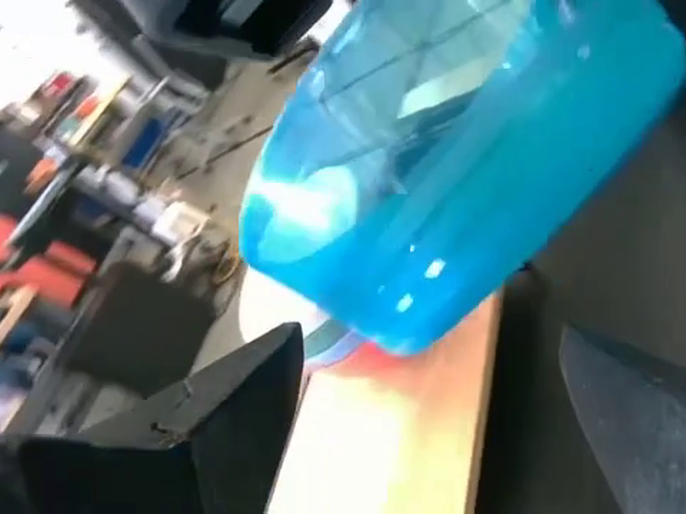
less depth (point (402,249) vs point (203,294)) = Point (402,249).
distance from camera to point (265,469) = 8.4 centimeters.
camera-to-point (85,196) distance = 293.3 centimeters.
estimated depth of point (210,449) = 6.5 centimeters.
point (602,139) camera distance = 8.3 centimeters.
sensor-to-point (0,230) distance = 268.2 centimeters.
